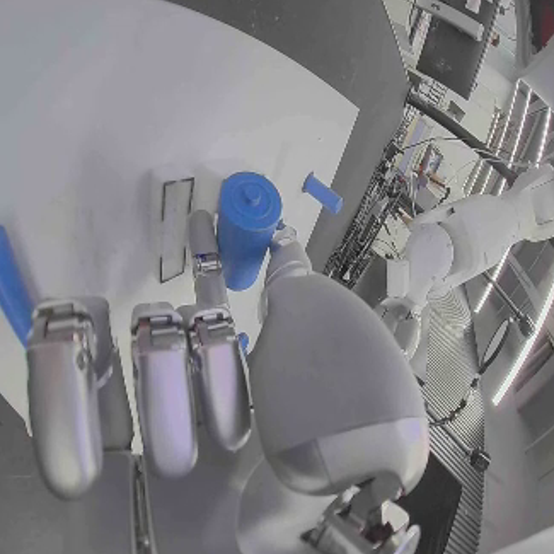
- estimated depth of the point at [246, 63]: 11.0 cm
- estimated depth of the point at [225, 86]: 10.8 cm
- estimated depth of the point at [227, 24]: 8.9 cm
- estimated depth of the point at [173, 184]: 10.7 cm
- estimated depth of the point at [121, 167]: 8.5 cm
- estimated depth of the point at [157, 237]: 11.7 cm
